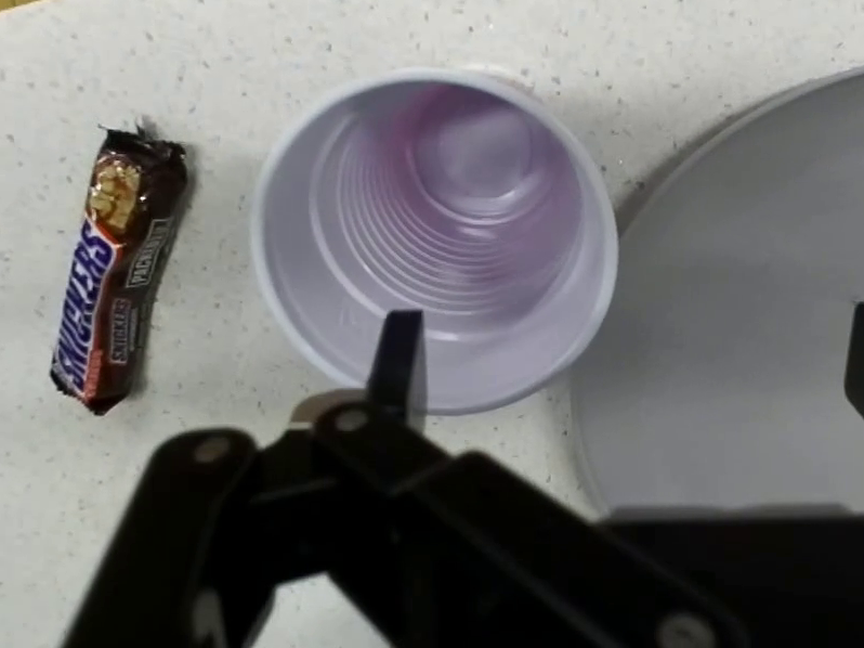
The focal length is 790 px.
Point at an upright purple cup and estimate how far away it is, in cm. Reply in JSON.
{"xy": [437, 235], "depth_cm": 29.5}
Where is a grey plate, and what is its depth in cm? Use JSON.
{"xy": [764, 193], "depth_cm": 29.8}
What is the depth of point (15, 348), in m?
0.36
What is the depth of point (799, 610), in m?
0.08
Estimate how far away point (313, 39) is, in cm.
30.1
